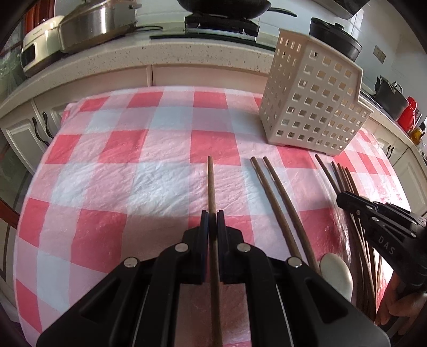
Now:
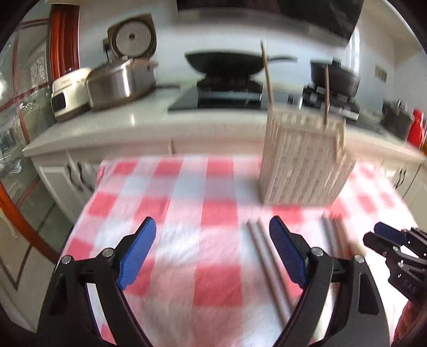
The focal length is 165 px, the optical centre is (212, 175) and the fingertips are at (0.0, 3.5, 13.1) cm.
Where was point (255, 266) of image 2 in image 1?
[269, 216]
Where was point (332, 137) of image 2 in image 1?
[356, 73]
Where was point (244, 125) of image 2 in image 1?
[243, 51]
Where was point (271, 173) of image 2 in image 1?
[284, 100]
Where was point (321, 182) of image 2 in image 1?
[336, 124]
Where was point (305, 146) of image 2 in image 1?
[329, 75]
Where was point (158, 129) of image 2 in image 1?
[136, 53]
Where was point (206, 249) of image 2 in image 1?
[200, 194]
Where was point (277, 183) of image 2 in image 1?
[290, 114]
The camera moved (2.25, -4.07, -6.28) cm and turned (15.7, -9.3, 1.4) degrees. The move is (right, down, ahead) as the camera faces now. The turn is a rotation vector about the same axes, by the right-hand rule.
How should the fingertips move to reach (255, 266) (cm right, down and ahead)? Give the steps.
Same point in image 1: (269, 216)
Lens distortion: noticeable, but triangulation still works here
Without the rotation = (269, 216) rotated by (-15.7, 9.3, -1.4) degrees = (312, 273)
Disparity in x = 312 - 255 = 57 px
Pixels from centre = 312 - 212 = 100 px
Depth = (focal length × move right - pixels from centre × move ahead) / disparity = (165 × 2.25 - 100 × (-6.28)) / 57 = (371.25 - (-628)) / 57 = 999.25 / 57 = 17.5 cm
Right of the camera ≈ 5.3 cm
Down from the camera ≈ 11.1 cm
From the fingertips = (right, down, depth) - fingertips = (5.3, 11.1, 17.5) - (0.0, 3.5, 13.1) = (5.3, 7.6, 4.4) cm
Between the fingers? no
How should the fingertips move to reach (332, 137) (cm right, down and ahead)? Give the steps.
Same point in image 1: (356, 73)
Lens distortion: too large to triangulate
Depth ≈ 16.4 cm
Right of the camera ≈ 15.2 cm
Down from the camera ≈ -4.9 cm
From the fingertips = (right, down, depth) - fingertips = (15.2, -4.9, 16.4) - (0.0, 3.5, 13.1) = (15.2, -8.4, 3.3) cm
Between the fingers? no
